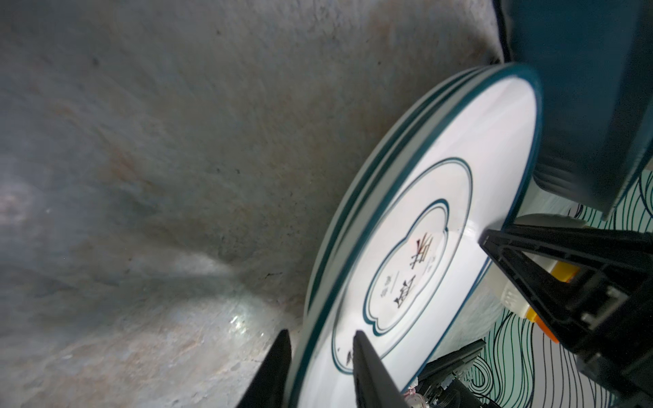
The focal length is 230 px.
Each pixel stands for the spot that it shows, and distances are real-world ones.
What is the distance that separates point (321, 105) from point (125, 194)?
0.071 meters

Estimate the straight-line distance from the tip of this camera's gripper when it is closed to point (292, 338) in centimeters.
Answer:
5.3

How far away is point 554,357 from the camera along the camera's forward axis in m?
0.572

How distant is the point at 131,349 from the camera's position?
0.086 meters

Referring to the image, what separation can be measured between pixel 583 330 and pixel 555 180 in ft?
0.453

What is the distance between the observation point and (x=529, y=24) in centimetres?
11.1

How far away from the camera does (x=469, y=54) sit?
0.125 m

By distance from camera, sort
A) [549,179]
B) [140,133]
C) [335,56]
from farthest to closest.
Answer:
[549,179]
[335,56]
[140,133]

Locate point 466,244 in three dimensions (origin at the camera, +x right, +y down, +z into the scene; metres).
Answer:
(0.112, 0.025, 0.178)

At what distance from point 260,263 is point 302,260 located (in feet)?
0.074

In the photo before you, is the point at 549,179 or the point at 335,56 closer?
the point at 335,56

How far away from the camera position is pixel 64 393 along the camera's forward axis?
0.259 feet

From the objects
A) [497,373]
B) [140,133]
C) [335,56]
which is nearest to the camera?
[140,133]

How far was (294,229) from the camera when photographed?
10.7 centimetres

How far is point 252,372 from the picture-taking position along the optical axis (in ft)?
0.430

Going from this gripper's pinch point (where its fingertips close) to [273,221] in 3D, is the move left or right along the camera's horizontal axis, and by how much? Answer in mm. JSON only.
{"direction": "left", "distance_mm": 20}

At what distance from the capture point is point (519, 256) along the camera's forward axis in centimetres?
17.3

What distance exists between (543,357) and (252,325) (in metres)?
0.822

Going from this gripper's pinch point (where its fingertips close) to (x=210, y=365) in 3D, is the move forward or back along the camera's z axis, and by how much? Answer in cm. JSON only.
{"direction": "forward", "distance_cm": 1.7}

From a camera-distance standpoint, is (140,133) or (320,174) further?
(320,174)

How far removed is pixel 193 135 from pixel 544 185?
33.6cm

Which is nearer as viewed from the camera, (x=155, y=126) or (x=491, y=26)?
(x=155, y=126)

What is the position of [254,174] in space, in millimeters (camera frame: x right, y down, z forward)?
(-25, -12, 86)

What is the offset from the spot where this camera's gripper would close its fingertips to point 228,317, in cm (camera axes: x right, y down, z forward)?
(-4.2, -0.5, 1.2)

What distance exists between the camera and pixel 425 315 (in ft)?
0.603

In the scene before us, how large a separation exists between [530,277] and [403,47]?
17.7 centimetres

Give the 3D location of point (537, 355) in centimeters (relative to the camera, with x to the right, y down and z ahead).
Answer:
(56.2, 35.2, 59.3)
